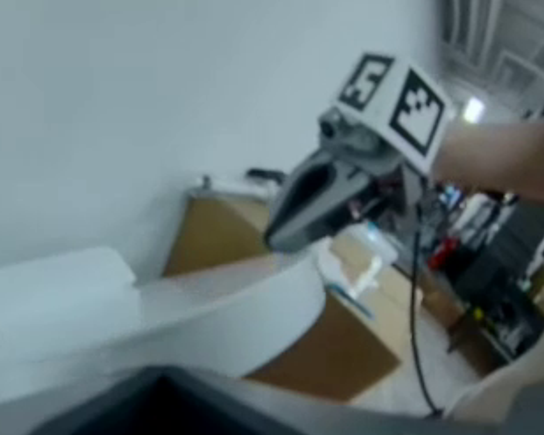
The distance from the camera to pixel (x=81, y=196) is 22.3 inches.
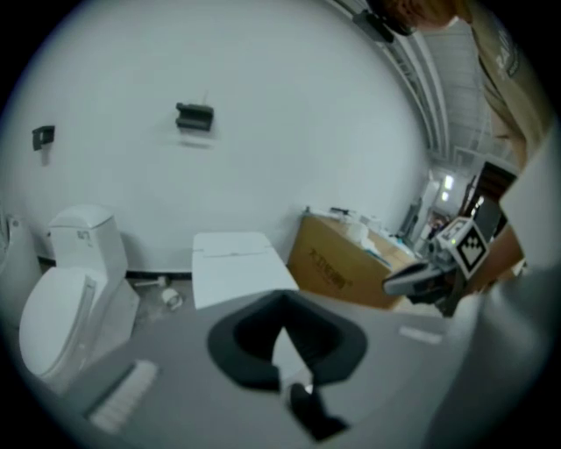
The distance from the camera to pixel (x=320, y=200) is 41.1 inches.
